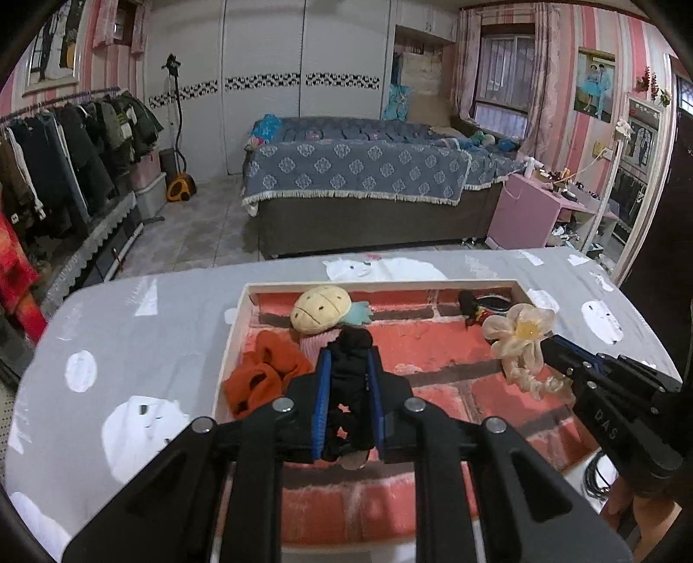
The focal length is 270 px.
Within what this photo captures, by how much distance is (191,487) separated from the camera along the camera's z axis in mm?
39

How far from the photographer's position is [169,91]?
6.389 feet

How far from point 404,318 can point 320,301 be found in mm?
101

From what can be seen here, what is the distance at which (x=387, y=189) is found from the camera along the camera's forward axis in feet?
4.67

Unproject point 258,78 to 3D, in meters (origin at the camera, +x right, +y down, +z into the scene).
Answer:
(-1.004, -2.337, 2.238)

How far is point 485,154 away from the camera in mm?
1514

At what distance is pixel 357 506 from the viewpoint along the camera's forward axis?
14.0 centimetres

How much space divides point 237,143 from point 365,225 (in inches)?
88.87

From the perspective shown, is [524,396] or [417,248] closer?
[524,396]

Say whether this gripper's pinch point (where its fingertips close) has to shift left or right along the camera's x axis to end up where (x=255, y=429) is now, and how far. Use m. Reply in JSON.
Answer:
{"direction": "left", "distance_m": 0.024}

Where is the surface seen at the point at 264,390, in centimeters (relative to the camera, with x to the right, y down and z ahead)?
(-5.3, 6.9, 15.7)

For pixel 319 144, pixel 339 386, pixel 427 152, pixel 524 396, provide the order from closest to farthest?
1. pixel 339 386
2. pixel 524 396
3. pixel 319 144
4. pixel 427 152

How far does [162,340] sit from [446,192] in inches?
65.02

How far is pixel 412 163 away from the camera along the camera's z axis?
1.35m

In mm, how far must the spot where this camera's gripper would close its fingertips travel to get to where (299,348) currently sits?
127

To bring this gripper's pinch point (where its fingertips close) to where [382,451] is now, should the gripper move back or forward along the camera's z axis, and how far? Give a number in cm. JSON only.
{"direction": "back", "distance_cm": 6.8}

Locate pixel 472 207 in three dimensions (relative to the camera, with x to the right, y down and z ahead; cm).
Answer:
(87.7, -53.5, 165.9)

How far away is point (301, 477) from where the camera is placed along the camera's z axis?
0.510ft

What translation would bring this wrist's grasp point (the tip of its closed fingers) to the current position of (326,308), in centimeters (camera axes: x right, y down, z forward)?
(-1.7, -1.4, 10.2)

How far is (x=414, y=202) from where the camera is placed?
1526 mm

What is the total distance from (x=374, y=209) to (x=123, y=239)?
75.27 inches

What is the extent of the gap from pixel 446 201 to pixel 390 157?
49.1 centimetres

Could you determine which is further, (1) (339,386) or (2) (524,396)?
(2) (524,396)

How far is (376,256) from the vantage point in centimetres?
37.2

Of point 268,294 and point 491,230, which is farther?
point 491,230

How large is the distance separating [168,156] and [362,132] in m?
2.13

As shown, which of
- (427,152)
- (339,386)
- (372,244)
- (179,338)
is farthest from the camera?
(372,244)
